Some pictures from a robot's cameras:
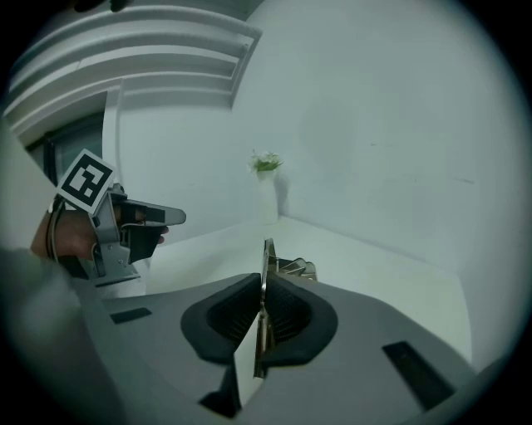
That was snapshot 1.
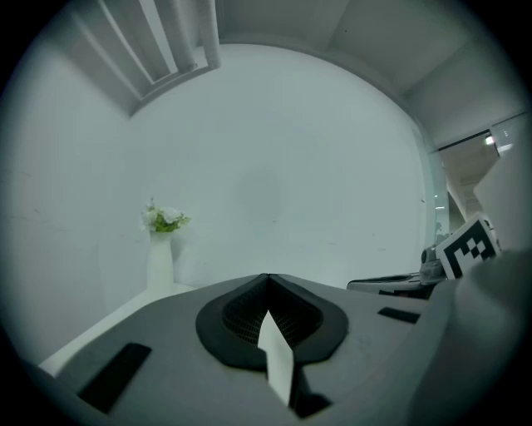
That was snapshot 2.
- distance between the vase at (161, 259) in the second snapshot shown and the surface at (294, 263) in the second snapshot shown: 479 mm
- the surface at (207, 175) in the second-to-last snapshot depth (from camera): 964 mm
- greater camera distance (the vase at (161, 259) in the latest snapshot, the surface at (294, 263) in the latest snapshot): The surface at (294, 263) in the latest snapshot
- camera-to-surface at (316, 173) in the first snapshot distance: 467 mm
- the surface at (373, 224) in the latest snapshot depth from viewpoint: 558 mm
